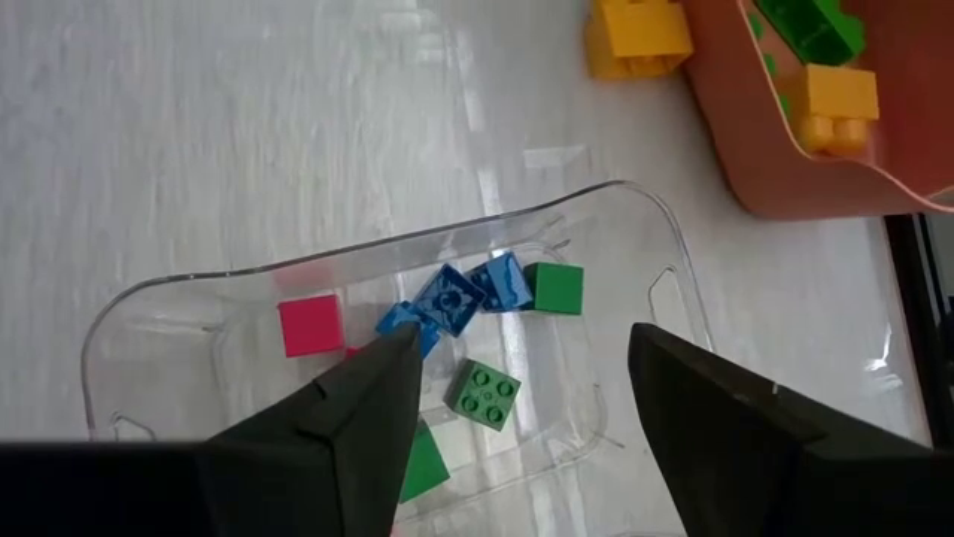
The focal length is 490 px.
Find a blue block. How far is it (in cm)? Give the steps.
Pixel: (449, 299)
Opposite edges: (428, 282), (471, 316)
Size in pixels = sqrt((471 - 428)**2 + (316 - 282)**2) = 55 px
Real size ~ 3.4 cm
Depth = focal length * real size / size in pixels = 490 * 3.4 / 55 = 30.3 cm
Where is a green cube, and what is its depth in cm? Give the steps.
Pixel: (482, 394)
Opposite edges: (471, 417), (493, 368)
Size in pixels = sqrt((493 - 471)**2 + (417 - 368)**2) = 54 px
Real size ~ 3.1 cm
Depth = focal length * real size / size in pixels = 490 * 3.1 / 54 = 28.1 cm
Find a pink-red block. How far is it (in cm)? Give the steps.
Pixel: (313, 333)
Opposite edges: (282, 330), (340, 321)
Size in pixels = sqrt((340 - 282)**2 + (330 - 321)**2) = 59 px
Real size ~ 3.1 cm
Depth = focal length * real size / size in pixels = 490 * 3.1 / 59 = 25.7 cm
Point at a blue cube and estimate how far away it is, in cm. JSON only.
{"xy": [406, 308], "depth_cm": 28.3}
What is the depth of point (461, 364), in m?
0.310
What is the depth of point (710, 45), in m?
0.328
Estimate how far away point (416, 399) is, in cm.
10.0
